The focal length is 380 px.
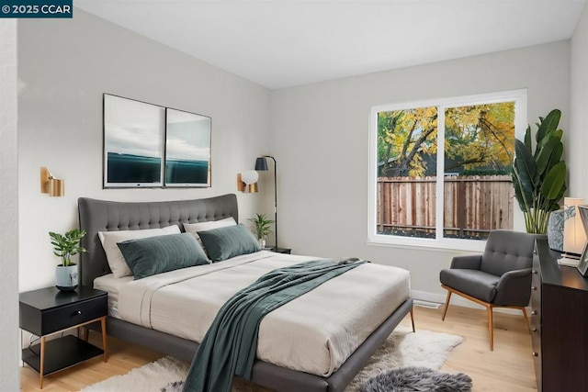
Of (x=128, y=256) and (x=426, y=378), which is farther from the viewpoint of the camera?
(x=128, y=256)

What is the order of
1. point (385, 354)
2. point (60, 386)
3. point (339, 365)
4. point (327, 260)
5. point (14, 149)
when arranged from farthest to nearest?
point (327, 260) → point (385, 354) → point (60, 386) → point (339, 365) → point (14, 149)

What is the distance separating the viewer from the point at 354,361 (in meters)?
2.24

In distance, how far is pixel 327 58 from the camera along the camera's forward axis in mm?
4277

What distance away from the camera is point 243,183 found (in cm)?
507

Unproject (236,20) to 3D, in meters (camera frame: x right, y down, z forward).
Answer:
(-0.51, -1.57, 3.37)

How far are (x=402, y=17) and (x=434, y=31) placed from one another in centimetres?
47

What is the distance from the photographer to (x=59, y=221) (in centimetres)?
306

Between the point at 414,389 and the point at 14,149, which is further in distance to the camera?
the point at 414,389

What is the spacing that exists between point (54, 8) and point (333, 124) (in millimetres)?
3280

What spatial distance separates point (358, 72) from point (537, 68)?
193cm

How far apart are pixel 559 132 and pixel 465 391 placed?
2528 mm

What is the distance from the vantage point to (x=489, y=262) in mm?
3809

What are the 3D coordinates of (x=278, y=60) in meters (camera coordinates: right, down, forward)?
(-0.18, -1.57, 4.36)

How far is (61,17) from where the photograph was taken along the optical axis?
117 inches

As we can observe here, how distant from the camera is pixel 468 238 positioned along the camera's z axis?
4.46 meters

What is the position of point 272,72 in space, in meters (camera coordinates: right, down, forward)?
(-0.28, -1.58, 4.83)

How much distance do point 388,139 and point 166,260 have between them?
316 centimetres

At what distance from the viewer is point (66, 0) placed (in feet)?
9.29

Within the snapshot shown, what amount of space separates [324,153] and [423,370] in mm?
3092

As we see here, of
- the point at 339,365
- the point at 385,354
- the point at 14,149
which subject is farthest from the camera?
the point at 385,354

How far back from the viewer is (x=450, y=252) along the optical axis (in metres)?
4.36

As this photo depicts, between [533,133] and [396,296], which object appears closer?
[396,296]
